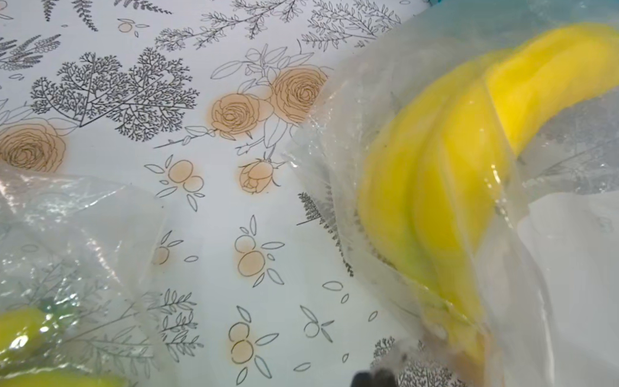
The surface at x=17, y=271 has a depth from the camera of 8.0 in.
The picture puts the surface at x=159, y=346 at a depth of 7.5 in.
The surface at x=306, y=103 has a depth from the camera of 9.5 in.
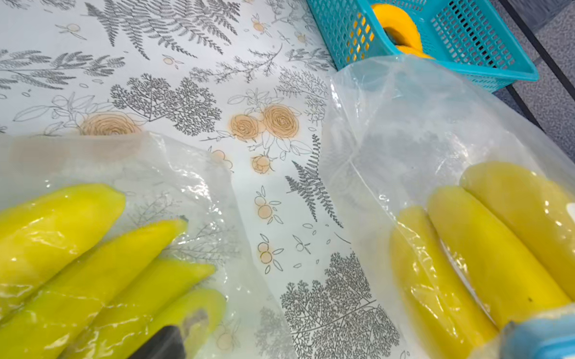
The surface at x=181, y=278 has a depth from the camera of 8.4 in.
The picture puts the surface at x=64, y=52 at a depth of 11.1 in.
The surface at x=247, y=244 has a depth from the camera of 10.6 in.
